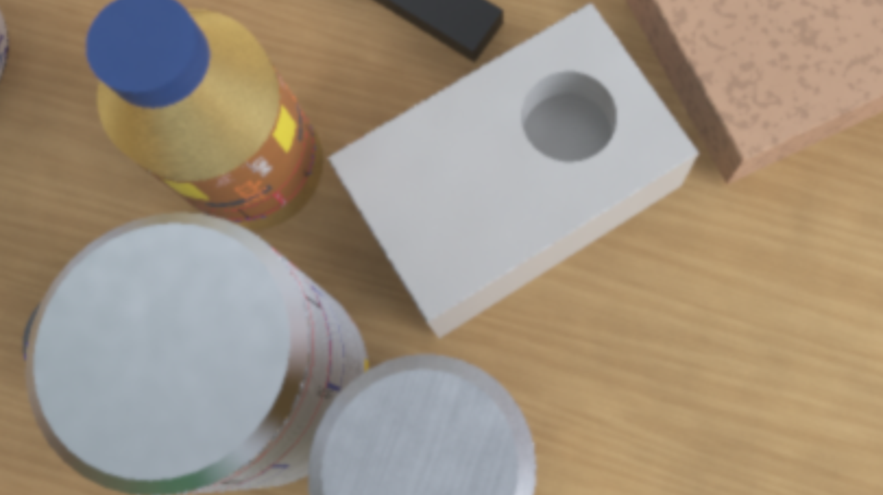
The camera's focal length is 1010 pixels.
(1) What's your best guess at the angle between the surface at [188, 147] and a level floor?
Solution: 60°
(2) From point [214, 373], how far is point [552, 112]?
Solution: 6 in
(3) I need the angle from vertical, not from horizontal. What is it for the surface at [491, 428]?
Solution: 90°
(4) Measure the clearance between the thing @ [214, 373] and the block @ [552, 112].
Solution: 1 in
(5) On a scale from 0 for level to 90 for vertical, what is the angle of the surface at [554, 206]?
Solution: 0°
